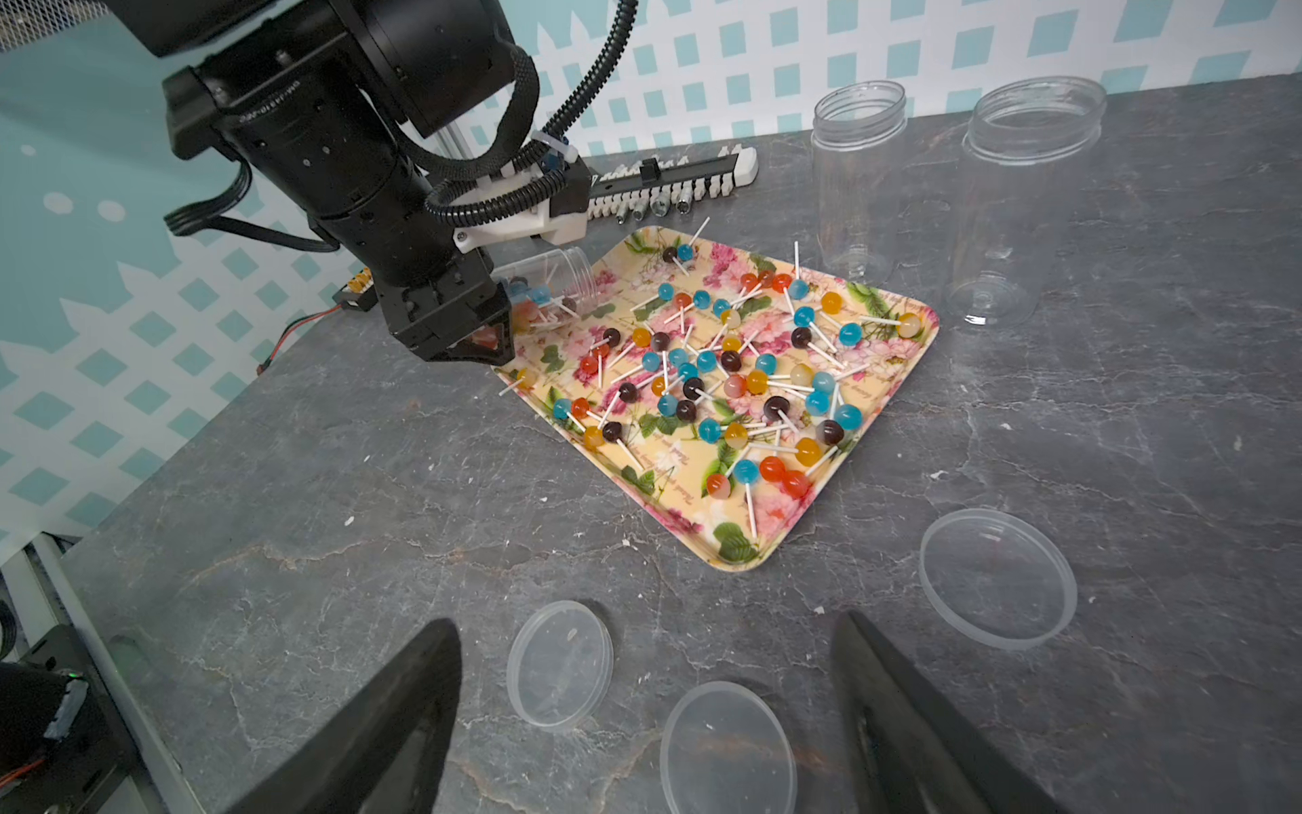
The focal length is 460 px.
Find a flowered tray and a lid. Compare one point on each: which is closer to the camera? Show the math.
Flowered tray: at (707, 521), depth: about 26.6 cm
Lid: at (725, 750), depth: about 20.0 cm
Compare the depths: 20.0 < 26.6
Answer: lid
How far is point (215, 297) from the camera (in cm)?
60.0
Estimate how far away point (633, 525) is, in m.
0.28
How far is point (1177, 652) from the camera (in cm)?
17.6
